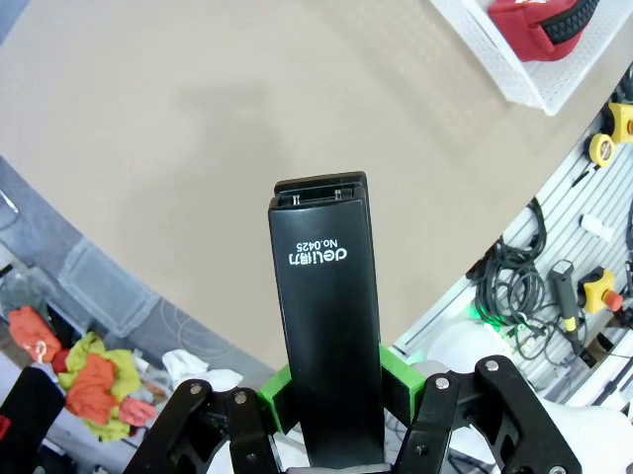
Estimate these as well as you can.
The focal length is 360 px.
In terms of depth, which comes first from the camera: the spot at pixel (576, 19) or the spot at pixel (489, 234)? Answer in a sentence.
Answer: Comparing the spot at pixel (576, 19) with the spot at pixel (489, 234), the nearer to the camera is the spot at pixel (576, 19).
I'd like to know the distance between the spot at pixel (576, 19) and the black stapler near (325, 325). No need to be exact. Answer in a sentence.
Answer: The spot at pixel (576, 19) and the black stapler near (325, 325) sit about 36 centimeters from each other.
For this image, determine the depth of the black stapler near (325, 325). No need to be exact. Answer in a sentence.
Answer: The range from the camera to the black stapler near (325, 325) is 10 centimeters.
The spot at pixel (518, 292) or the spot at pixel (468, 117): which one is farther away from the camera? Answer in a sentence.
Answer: Of the spot at pixel (518, 292) and the spot at pixel (468, 117), the more remote from the camera is the spot at pixel (518, 292).
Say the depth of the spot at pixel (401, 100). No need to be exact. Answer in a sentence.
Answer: The z-distance from the camera to the spot at pixel (401, 100) is 33 centimeters.
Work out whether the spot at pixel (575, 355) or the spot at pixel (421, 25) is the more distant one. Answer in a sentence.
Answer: In terms of distance to the camera, between the spot at pixel (575, 355) and the spot at pixel (421, 25) the larger belongs to the spot at pixel (575, 355).
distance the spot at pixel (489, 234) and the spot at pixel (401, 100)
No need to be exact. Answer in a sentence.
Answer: The straight-line distance between the spot at pixel (489, 234) and the spot at pixel (401, 100) is 20 centimeters.
